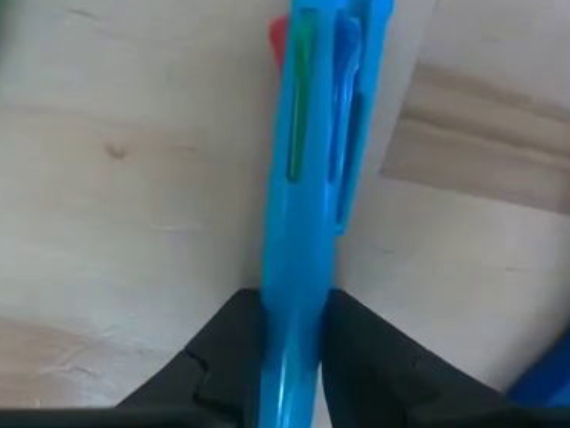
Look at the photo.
> Depth-wise, pixel x=186, y=393 or the blue multicolour pen at x=305, y=172: which comes first?
Pixel x=186, y=393
> distance from camera to pixel x=371, y=151? Round it.
9 cm
> From where this photo was taken, how far away is pixel x=443, y=180? Round it.
9 cm
